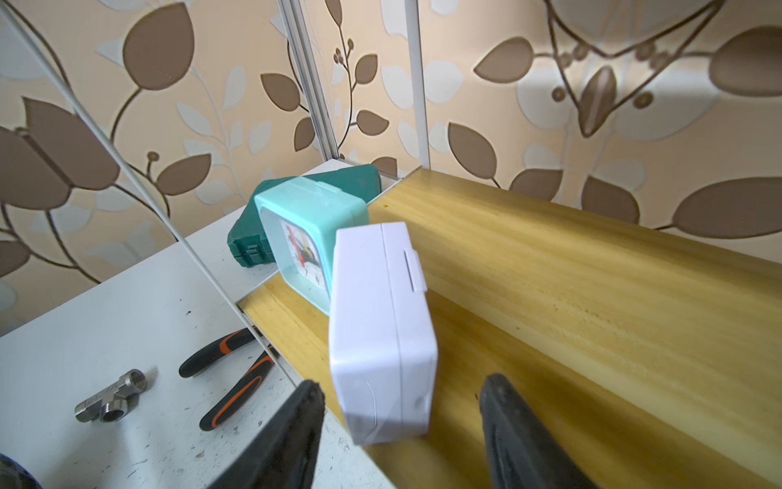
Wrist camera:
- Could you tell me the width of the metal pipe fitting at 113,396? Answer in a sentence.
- The span of the metal pipe fitting at 113,396 from edge to edge is 3.7 centimeters.
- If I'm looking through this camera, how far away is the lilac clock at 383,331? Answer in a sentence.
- The camera is separated from the lilac clock at 383,331 by 8.4 centimeters.
